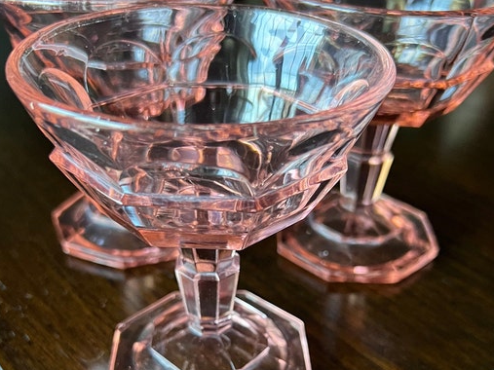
What is the distance between the camera and the goblet rim at (218,129) in millimetres? Leave out the unit.
233

What is the distance between the camera and the octagonal glass foot at (209,367) in millimetres? Leave out the unit.
296

What is the distance between the camera and the glass stem at (208,286) in millimetres? Leave out the unit.
294

